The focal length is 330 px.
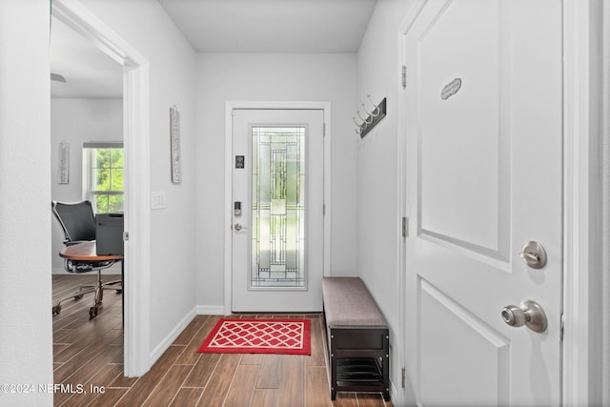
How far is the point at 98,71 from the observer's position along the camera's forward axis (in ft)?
12.7

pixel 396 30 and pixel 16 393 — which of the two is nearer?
pixel 16 393

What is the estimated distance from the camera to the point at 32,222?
1.20m

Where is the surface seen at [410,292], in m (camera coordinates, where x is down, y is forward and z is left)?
(0.45, 1.65, -0.53)

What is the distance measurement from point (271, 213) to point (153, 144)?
52.7 inches

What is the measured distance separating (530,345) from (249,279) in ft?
9.22

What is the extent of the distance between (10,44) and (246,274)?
2603 mm

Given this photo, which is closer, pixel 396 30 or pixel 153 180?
pixel 396 30

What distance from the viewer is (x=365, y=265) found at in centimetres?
287

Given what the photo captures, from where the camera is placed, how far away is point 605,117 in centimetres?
63

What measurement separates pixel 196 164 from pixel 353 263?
1.88m

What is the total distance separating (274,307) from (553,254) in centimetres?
292

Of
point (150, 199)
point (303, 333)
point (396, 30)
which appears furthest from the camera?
point (303, 333)

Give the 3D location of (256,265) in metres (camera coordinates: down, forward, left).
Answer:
(0.63, 3.36, 0.49)

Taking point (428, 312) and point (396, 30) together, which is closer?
point (428, 312)

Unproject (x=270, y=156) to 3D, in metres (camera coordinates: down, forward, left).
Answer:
(-0.47, 3.33, 0.35)

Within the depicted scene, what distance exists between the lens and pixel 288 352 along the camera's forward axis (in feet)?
8.19

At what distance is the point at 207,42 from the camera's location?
3082 millimetres

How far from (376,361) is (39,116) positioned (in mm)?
2334

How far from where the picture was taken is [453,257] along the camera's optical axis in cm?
118

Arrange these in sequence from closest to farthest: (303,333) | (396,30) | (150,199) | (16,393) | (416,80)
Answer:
1. (16,393)
2. (416,80)
3. (396,30)
4. (150,199)
5. (303,333)

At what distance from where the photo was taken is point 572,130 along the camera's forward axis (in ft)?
2.18

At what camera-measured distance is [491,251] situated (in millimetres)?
963
